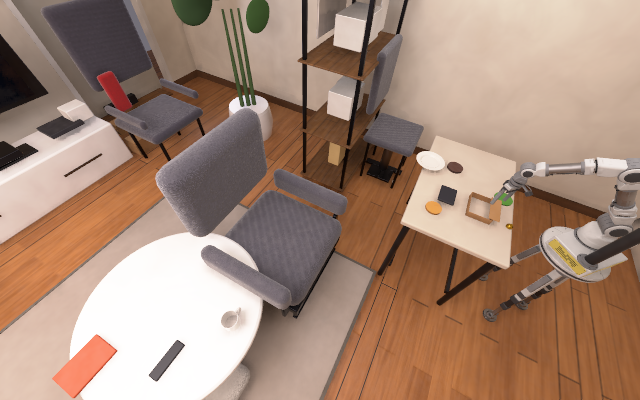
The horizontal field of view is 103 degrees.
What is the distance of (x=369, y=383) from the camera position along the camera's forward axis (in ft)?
5.549

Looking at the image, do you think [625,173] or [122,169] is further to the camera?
[122,169]

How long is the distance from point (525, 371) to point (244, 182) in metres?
2.314

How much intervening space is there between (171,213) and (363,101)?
219.3 cm

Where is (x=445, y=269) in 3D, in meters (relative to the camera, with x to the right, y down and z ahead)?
(1.084, 0.600, 2.219)

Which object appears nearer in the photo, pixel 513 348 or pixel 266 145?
pixel 513 348

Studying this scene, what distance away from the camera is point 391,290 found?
81.98 inches

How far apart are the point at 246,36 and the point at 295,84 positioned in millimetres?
804

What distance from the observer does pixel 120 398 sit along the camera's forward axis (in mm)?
1199

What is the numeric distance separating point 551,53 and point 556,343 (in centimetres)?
219.0

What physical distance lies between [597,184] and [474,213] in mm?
1917

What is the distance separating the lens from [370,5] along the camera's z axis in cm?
144.3

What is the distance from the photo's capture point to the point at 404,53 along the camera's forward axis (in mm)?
2463

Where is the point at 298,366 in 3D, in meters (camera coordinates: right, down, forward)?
(-0.143, 1.110, 1.712)

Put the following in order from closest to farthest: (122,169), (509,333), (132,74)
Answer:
1. (509,333)
2. (132,74)
3. (122,169)

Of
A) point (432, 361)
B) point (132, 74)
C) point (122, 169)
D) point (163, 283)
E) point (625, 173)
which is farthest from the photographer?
point (122, 169)

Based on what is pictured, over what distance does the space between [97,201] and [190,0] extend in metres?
2.000

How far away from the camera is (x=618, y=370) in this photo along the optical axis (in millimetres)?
1807

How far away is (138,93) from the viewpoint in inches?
139.00

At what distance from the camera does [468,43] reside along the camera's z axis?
7.151 feet

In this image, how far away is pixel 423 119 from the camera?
2.817m

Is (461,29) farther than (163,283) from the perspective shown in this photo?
Yes

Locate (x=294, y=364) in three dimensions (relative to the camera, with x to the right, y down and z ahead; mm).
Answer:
(-171, 1100, 1718)
